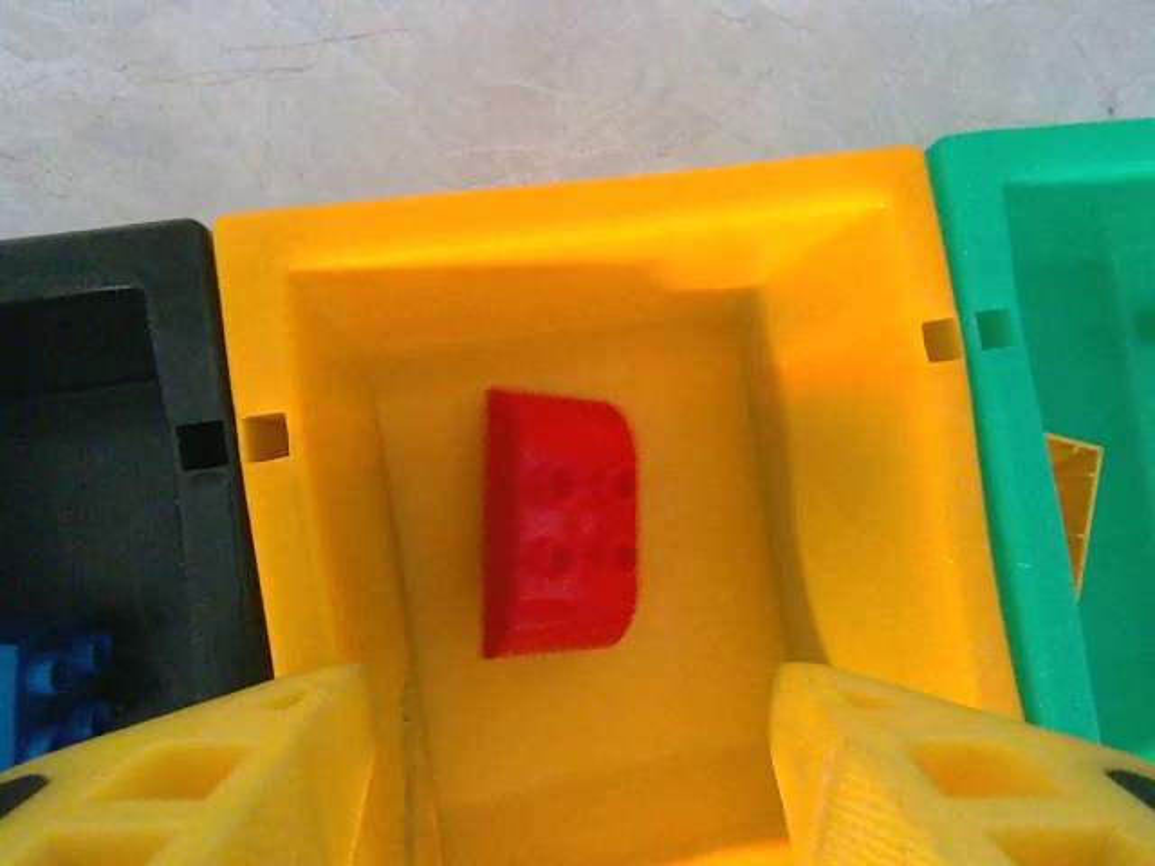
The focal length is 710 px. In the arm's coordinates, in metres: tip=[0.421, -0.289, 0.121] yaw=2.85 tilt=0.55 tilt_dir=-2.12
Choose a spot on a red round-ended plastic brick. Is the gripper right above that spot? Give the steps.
Red round-ended plastic brick: at (562, 524)
Spot straight below the gripper: (531, 628)
Gap right in the image: about 0.006 m
Gap up in the image: about 0.021 m
Image right, in the arm's axes = (cos(yaw), sin(yaw)) = (cos(2.85), sin(2.85)) = (-0.958, 0.287)
Image up, in the arm's axes = (-sin(yaw), cos(yaw)) = (-0.287, -0.958)
Move = gap right * image right + gap up * image up = 0.006 * (-0.958, 0.287) + 0.021 * (-0.287, -0.958) = (-0.012, -0.018) m
Goal = tip + move = (0.421, -0.289) + (-0.012, -0.018) = (0.409, -0.307) m
Distance to move = sqrt((-0.012)^2 + (-0.018)^2) = 0.022 m
Lined up (within 0.02 m)? 0.022 >= 0.02, so no
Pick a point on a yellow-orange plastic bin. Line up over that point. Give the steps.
Yellow-orange plastic bin: at (849, 237)
Spot straight below the gripper: (531, 628)
Gap right in the image: about 0.057 m
Gap up in the image: about 0.074 m
Image right, in the arm's axes = (cos(yaw), sin(yaw)) = (cos(2.85), sin(2.85)) = (-0.958, 0.287)
Image up, in the arm's axes = (-sin(yaw), cos(yaw)) = (-0.287, -0.958)
Move = gap right * image right + gap up * image up = 0.057 * (-0.958, 0.287) + 0.074 * (-0.287, -0.958) = (-0.076, -0.055) m
Goal = tip + move = (0.421, -0.289) + (-0.076, -0.055) = (0.345, -0.344) m
Distance to move = sqrt((-0.076)^2 + (-0.055)^2) = 0.094 m
Lined up to begin with (within 0.02 m)? 0.094 >= 0.02, so no
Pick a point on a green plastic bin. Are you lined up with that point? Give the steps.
Green plastic bin: at (1029, 271)
Spot straight below the gripper: (531, 628)
Gap right in the image: about 0.150 m
Gap up in the image: about 0.090 m
Image right, in the arm's axes = (cos(yaw), sin(yaw)) = (cos(2.85), sin(2.85)) = (-0.958, 0.287)
Image up, in the arm's axes = (-sin(yaw), cos(yaw)) = (-0.287, -0.958)
Move = gap right * image right + gap up * image up = 0.150 * (-0.958, 0.287) + 0.090 * (-0.287, -0.958) = (-0.170, -0.043) m
Goal = tip + move = (0.421, -0.289) + (-0.170, -0.043) = (0.251, -0.332) m
Distance to move = sqrt((-0.170)^2 + (-0.043)^2) = 0.175 m
Lined up (within 0.02 m)? 0.175 >= 0.02, so no
